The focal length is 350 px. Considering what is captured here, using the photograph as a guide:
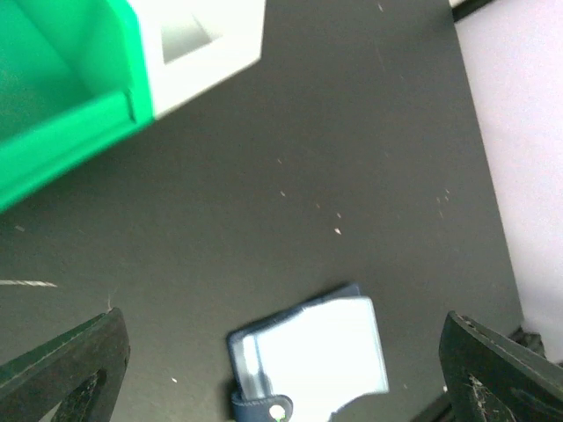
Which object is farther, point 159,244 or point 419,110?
point 419,110

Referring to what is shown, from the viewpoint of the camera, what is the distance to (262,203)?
12.20 inches

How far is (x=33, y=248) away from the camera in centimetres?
19.8

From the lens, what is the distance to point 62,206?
8.30 inches

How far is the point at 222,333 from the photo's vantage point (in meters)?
0.262

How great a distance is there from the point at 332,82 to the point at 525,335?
0.636 meters

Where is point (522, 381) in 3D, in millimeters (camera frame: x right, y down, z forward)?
(44, 31, 63)

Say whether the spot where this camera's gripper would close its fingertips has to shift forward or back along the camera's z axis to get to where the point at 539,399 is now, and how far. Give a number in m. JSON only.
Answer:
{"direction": "back", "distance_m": 0.036}

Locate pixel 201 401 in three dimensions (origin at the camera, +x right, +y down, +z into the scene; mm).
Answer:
(-57, 133, 243)

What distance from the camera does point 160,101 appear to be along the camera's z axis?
22.6 centimetres

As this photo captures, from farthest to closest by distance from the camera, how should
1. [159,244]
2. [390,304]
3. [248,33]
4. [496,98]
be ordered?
[496,98] → [390,304] → [248,33] → [159,244]

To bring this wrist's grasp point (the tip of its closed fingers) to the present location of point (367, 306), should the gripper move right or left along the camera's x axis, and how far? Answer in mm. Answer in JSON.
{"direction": "right", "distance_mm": 78}

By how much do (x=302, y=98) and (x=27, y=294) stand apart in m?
0.297

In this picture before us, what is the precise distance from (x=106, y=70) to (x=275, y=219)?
17.5 cm

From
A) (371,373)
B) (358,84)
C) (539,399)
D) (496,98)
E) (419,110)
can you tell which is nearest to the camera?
(539,399)

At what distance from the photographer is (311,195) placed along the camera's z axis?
35.1 cm

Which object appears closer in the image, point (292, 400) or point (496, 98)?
point (292, 400)

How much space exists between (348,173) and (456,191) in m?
0.275

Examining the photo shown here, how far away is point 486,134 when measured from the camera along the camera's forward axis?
763 millimetres

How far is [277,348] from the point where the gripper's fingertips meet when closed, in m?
0.192

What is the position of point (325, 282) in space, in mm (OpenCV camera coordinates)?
(42, 68, 340)

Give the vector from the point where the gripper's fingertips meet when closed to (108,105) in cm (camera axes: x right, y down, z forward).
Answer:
(-10.1, -9.6, 10.1)

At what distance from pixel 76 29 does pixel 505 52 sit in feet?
2.739

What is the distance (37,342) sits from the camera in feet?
0.626

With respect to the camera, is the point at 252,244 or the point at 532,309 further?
the point at 532,309

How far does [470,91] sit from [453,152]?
8.22 inches

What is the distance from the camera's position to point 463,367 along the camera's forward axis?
0.083 meters
